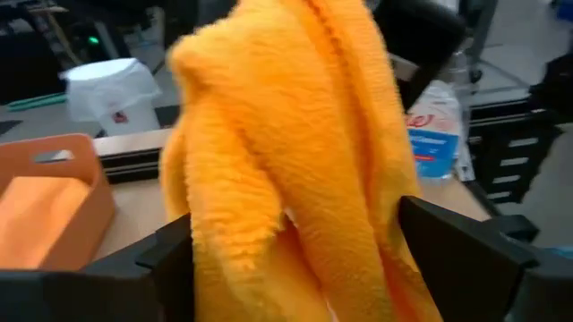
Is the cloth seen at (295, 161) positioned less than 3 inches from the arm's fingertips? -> yep
